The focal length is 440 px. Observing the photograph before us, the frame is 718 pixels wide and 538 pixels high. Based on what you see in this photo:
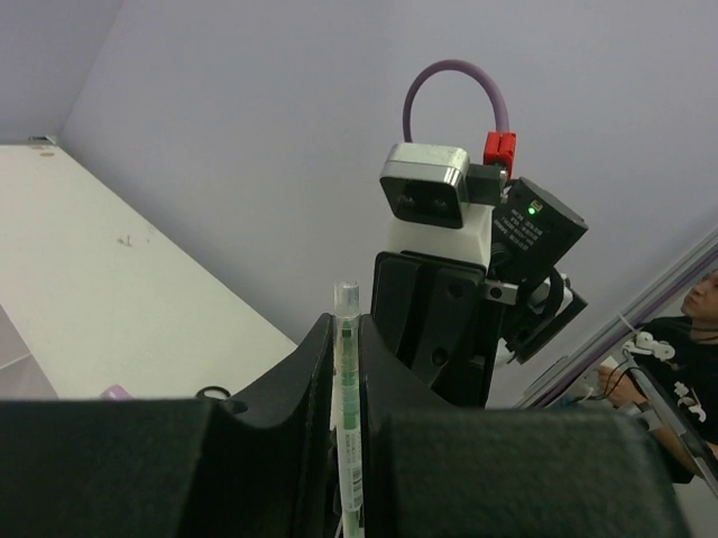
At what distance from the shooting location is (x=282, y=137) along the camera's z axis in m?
0.77

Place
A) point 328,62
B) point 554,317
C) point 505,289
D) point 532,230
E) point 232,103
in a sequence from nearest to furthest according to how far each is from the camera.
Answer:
1. point 505,289
2. point 532,230
3. point 554,317
4. point 328,62
5. point 232,103

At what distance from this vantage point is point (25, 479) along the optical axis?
0.03 meters

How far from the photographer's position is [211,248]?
2.810ft

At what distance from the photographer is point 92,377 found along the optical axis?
1.666 feet

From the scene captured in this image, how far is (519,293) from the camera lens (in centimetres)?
31.5

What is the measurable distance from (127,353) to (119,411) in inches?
24.18

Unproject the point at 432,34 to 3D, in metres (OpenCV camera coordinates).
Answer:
(0.104, -0.371, 0.675)

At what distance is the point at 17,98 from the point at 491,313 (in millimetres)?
879

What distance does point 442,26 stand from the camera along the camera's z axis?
2.194ft

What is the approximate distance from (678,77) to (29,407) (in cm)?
80.5

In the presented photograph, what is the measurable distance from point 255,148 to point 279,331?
352 mm

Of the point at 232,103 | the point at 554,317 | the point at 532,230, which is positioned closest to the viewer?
the point at 532,230

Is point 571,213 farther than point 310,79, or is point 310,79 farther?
point 310,79

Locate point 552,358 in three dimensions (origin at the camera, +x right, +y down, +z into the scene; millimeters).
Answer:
(329, 151, 768)

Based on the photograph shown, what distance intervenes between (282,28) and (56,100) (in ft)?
1.47

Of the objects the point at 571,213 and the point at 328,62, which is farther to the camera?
the point at 328,62

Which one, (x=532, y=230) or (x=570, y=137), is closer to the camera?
(x=532, y=230)

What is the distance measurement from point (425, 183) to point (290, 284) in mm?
663

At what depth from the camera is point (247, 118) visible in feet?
2.55

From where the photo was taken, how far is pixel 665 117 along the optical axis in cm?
63.4

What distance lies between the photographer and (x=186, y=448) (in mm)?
32

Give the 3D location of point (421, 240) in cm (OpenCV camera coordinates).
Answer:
(3.1, -1.8, 24.4)
